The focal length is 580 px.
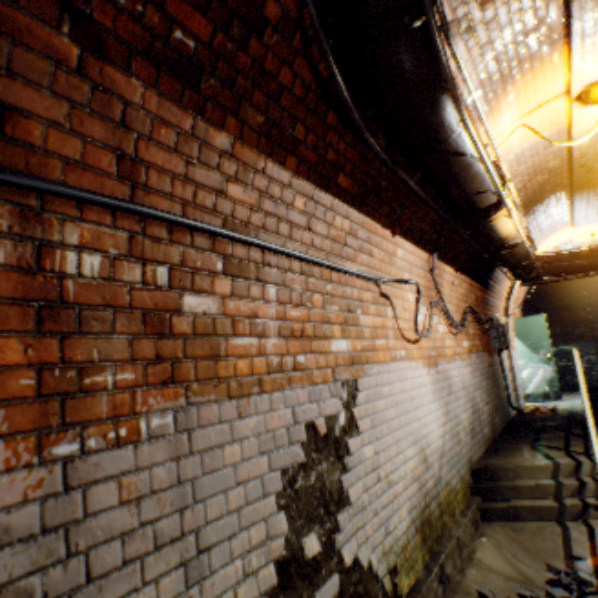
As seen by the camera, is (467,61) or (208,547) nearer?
(208,547)

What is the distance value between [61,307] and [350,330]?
8.53 feet

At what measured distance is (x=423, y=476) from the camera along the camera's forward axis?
532 cm

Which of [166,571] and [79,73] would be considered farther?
[166,571]

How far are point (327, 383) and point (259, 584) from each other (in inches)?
52.1

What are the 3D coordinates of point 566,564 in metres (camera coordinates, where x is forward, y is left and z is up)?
(5.80, -2.58, -2.55)

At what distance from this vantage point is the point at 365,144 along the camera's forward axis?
13.2 ft

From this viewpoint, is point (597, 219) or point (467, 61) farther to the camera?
point (597, 219)

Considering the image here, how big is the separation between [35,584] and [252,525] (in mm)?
1155

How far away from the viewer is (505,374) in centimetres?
1164

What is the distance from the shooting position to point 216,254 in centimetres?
261

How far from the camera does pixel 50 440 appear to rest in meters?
1.71

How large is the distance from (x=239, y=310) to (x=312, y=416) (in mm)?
907

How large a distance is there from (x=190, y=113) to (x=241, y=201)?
55 cm

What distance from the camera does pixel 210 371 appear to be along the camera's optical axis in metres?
2.50

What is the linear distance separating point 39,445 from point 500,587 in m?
4.80

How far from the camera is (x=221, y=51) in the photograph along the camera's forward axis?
244 cm

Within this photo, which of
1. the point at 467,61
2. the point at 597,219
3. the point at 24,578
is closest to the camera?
the point at 24,578

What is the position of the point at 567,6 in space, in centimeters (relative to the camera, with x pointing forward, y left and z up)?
(431, -202, 221)

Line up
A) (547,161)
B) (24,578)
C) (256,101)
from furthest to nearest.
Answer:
(547,161) → (256,101) → (24,578)

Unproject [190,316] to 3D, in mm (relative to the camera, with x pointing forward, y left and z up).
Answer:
(2408, 449, -65)

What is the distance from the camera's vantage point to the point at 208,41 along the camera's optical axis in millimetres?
2354

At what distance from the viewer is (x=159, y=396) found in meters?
2.18
